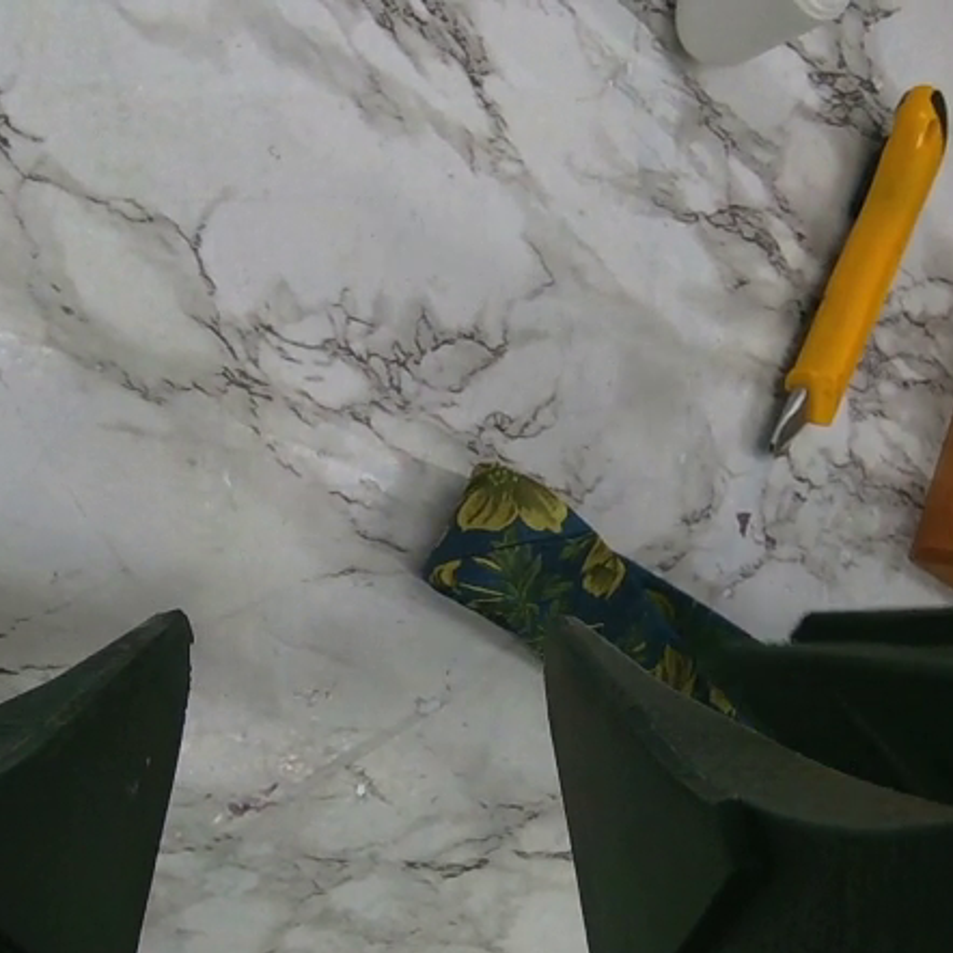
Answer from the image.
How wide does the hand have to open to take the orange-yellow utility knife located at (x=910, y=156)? It measures about 22 mm.
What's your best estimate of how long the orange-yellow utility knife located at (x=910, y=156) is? 132 mm.
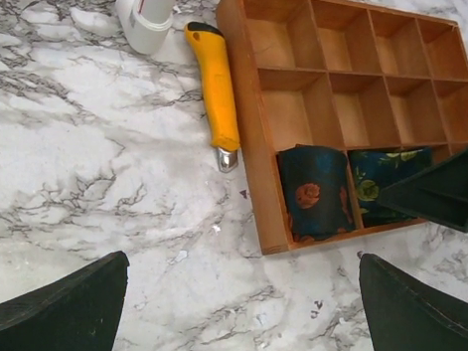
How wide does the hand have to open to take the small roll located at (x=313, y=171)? It measures about 55 mm.
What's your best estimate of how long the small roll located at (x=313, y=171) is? 77 mm.
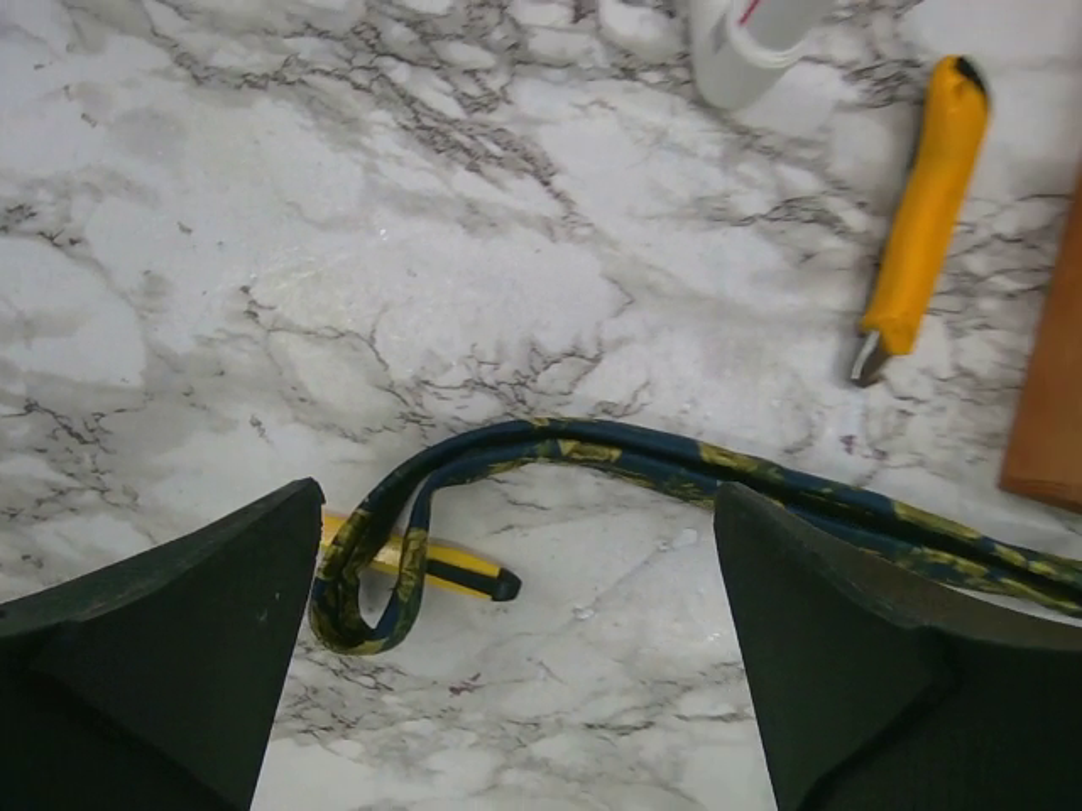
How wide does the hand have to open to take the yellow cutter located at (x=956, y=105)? It measures about 23 mm.
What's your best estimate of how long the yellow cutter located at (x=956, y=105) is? 132 mm.
